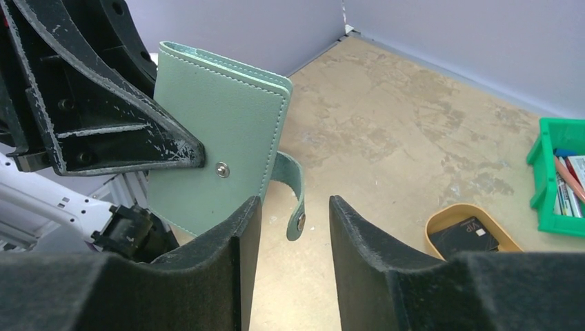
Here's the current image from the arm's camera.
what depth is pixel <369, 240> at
About 8.9 centimeters
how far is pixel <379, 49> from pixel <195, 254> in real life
About 85.7 centimeters
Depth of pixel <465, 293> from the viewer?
About 3.4 centimeters
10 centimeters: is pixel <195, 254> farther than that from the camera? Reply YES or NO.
NO
